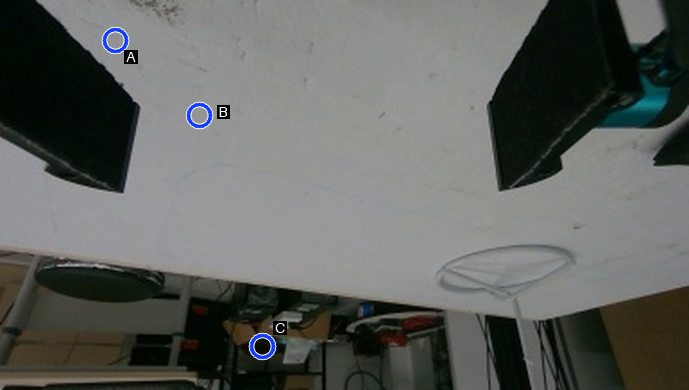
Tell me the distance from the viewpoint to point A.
around 15 centimeters
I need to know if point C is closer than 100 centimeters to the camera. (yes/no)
no
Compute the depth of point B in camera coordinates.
around 19 centimeters
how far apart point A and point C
around 277 centimeters
